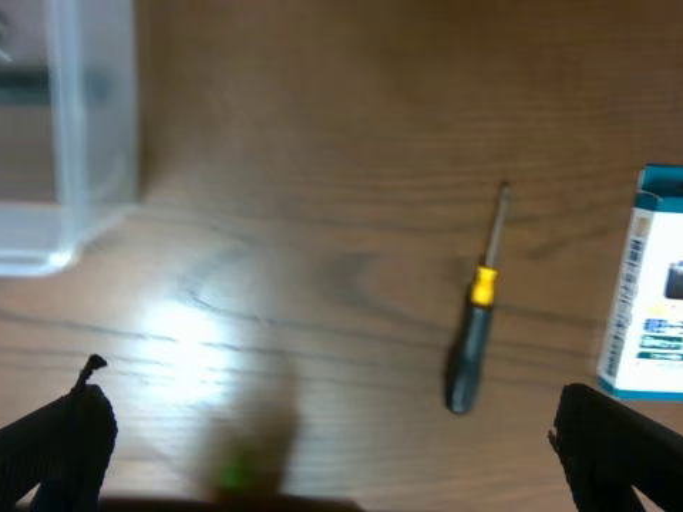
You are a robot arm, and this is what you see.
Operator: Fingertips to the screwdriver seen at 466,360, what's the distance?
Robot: approx. 9 inches
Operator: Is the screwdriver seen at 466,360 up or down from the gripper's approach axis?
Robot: down
